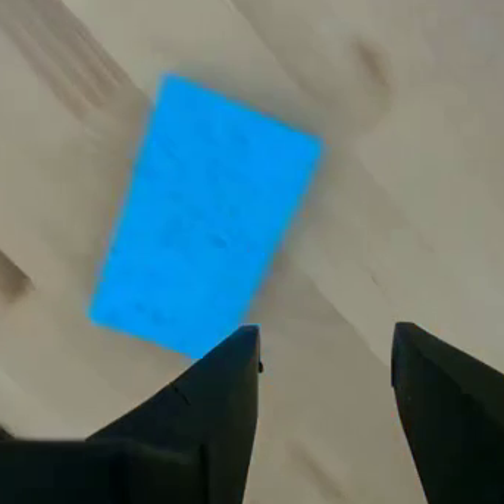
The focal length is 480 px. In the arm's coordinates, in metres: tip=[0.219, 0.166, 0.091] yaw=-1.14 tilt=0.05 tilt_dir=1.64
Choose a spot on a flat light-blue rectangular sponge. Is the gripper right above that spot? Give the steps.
Flat light-blue rectangular sponge: pixel (203, 215)
Going straight down, the gripper lands at: (311, 232)
Gap right in the picture ~ -0.040 m
Gap up in the picture ~ 0.011 m
Picture right, in the arm's axes = (cos(yaw), sin(yaw)) = (cos(-1.14), sin(-1.14)) = (0.418, -0.909)
Picture up, in the arm's axes = (-sin(yaw), cos(yaw)) = (0.909, 0.418)
Move = gap right * picture right + gap up * picture up = -0.040 * (0.418, -0.909) + 0.011 * (0.909, 0.418) = (-0.007, 0.041) m
Goal = tip + move = (0.219, 0.166) + (-0.007, 0.041) = (0.212, 0.207) m
Distance to move = sqrt((-0.007)**2 + 0.041**2) = 0.042 m
Lined up (within 0.02 m)? 0.042 >= 0.02, so no
